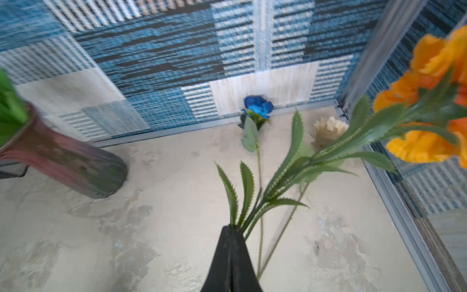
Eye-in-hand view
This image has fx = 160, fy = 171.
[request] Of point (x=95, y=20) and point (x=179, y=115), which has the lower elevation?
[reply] Point (x=179, y=115).
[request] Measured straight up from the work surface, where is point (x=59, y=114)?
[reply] 10.0cm.
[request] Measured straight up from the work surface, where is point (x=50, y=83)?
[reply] 17.6cm.
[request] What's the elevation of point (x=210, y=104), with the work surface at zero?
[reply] 3.7cm.
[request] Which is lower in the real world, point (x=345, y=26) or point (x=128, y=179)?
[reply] Point (x=128, y=179).
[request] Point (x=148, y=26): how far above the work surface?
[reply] 23.2cm.
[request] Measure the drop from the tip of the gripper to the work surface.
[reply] 25.3cm.
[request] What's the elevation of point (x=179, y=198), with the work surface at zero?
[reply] 0.0cm.
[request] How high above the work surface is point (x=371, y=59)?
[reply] 10.1cm.
